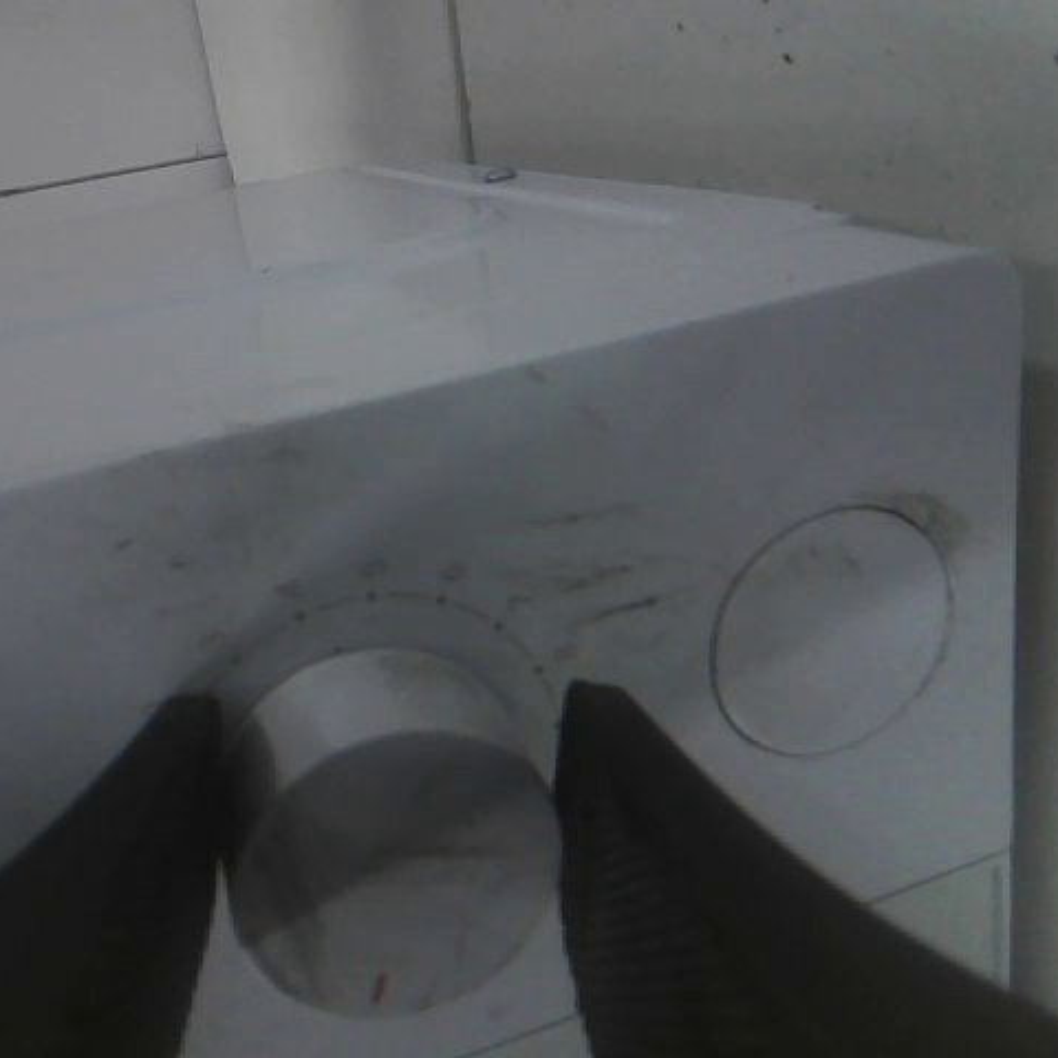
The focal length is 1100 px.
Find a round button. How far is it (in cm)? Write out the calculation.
Position in the image: (834, 627)
Opposite edges: (723, 712), (938, 551)
Size in the image = √((938 − 723)² + (712 − 551)²) = 269 px
Actual size ≈ 3.6 cm
Distance from the camera = focal length × actual size ÷ size in the image = 1100 × 3.6 ÷ 269 = 14.7 cm
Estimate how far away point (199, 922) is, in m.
0.106
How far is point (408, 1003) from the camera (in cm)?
11.9
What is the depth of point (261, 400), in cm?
12.8
